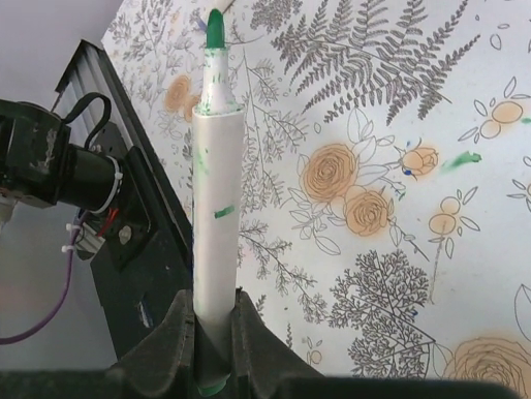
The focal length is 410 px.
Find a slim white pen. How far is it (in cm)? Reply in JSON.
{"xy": [218, 118], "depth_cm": 9.3}
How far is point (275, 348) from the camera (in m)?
0.09
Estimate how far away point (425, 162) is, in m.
0.22
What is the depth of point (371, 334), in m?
0.22
